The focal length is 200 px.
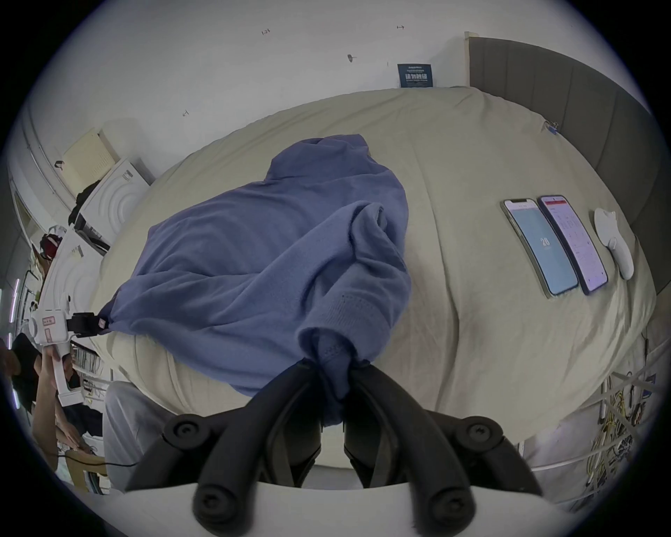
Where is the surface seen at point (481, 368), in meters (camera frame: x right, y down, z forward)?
(0.127, 0.087, 0.128)

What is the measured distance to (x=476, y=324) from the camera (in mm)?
148

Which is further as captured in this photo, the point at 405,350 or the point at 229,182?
the point at 229,182

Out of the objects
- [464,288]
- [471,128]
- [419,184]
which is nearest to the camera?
[464,288]

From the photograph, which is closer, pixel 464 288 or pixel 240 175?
pixel 464 288

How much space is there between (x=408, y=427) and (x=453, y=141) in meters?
0.429

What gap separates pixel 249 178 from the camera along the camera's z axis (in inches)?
14.61

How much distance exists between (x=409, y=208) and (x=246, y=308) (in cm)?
22.1

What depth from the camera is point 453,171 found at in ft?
0.810

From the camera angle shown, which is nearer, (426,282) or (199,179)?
(426,282)

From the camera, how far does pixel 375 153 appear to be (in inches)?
12.07

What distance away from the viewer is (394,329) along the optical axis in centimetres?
16.8

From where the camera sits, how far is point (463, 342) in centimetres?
14.5

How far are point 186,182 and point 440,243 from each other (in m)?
0.776

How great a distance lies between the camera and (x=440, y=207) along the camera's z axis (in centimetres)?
22.2

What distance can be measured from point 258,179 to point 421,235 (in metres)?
0.323

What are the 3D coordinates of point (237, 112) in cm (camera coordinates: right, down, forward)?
(-55.4, -87.8, 79.6)

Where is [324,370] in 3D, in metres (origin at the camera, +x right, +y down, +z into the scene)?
(-0.005, 0.049, 0.087)

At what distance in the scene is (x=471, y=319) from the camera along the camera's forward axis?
15.2 centimetres

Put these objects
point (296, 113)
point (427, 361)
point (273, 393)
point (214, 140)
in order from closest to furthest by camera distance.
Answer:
point (273, 393), point (427, 361), point (296, 113), point (214, 140)

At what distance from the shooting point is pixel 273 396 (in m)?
0.064

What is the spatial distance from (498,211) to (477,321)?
0.158 metres

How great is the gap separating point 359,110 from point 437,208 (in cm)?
44.8
